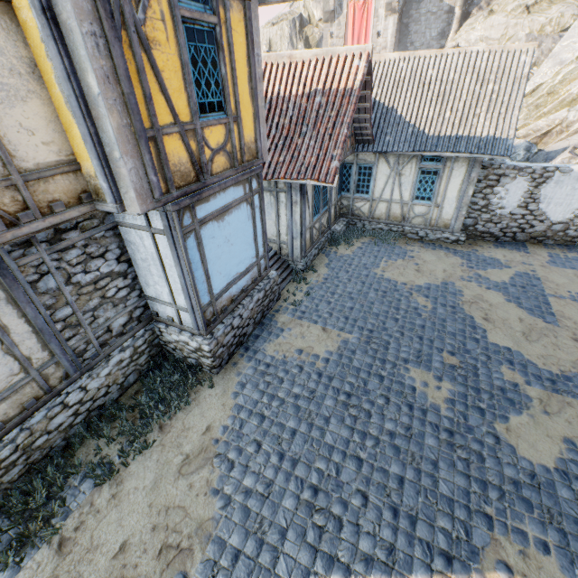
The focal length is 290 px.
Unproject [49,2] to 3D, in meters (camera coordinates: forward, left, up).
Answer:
(3.18, 2.63, 3.15)

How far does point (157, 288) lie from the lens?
6293mm

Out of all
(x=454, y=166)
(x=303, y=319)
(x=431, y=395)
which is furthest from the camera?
(x=454, y=166)

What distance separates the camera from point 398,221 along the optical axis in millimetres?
12602

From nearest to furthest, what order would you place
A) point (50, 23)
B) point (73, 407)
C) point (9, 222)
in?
point (50, 23), point (9, 222), point (73, 407)

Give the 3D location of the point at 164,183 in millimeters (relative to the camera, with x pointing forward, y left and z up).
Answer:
(4703, 2021, 1712)

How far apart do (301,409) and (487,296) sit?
698 cm

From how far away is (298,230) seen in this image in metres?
9.66

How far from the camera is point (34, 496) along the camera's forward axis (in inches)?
187

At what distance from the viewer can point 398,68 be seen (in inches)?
442

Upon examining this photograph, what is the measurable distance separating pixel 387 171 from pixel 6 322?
12275mm

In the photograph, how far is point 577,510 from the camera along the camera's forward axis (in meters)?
4.50

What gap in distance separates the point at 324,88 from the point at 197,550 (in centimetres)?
1072

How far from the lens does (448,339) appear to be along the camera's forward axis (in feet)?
24.8

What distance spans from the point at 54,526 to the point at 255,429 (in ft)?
10.9

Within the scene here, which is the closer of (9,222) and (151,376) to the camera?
(9,222)

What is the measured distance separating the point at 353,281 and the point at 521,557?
718 centimetres

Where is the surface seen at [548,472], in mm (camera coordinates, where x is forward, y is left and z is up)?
(4938, -4436, -3140)

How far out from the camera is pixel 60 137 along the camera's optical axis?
159 inches

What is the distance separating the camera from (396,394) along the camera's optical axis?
247 inches

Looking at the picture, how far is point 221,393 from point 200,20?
22.4ft

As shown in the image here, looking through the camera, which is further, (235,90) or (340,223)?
(340,223)

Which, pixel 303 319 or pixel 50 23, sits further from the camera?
pixel 303 319
